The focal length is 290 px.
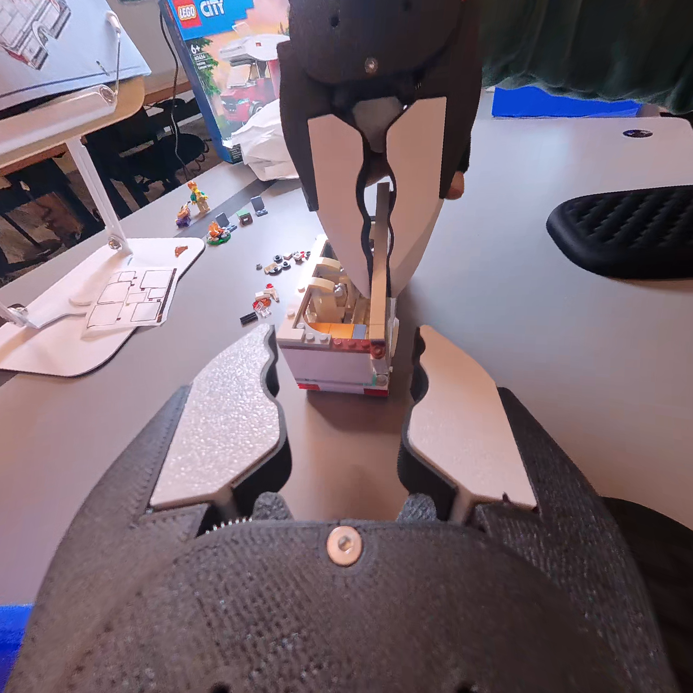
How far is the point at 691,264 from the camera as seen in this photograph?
9.43 inches

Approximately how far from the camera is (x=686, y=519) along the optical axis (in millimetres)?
146

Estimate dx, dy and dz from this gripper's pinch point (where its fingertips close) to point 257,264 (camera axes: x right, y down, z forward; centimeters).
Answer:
(-10.3, -8.7, 19.3)

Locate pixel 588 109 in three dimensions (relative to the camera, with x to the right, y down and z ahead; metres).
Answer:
(0.430, -0.421, 0.517)

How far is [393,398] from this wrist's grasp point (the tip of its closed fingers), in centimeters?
8.8

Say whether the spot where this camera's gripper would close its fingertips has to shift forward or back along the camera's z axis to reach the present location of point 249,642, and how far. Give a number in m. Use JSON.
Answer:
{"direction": "back", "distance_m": 0.105}

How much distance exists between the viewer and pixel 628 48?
7.08 inches

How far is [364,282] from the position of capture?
166 millimetres

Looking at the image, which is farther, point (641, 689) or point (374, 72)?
point (374, 72)

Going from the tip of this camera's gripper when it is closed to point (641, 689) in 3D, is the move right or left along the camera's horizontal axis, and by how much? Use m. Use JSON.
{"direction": "right", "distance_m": 0.040}

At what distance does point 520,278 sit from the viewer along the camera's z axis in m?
0.27

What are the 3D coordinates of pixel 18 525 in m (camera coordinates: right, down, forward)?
(-0.210, 0.115, 0.186)

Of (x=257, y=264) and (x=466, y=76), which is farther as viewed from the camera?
(x=257, y=264)

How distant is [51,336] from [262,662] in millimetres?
396

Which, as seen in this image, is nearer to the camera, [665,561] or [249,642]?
[249,642]

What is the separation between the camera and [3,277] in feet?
5.11

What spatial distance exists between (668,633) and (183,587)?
0.583 feet

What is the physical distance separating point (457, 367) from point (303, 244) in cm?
30.8

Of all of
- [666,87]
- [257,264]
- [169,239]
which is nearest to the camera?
[666,87]

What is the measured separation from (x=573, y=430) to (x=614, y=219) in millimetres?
230

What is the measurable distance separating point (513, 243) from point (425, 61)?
0.23 metres

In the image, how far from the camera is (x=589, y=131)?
1.522 feet

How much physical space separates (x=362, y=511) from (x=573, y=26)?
31.2 centimetres

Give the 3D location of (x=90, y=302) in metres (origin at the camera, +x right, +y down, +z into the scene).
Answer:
(-0.280, -0.048, 0.319)

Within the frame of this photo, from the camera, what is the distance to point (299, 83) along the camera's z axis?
138 millimetres

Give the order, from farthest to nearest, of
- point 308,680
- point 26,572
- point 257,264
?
point 257,264
point 26,572
point 308,680

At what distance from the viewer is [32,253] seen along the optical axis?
2068mm
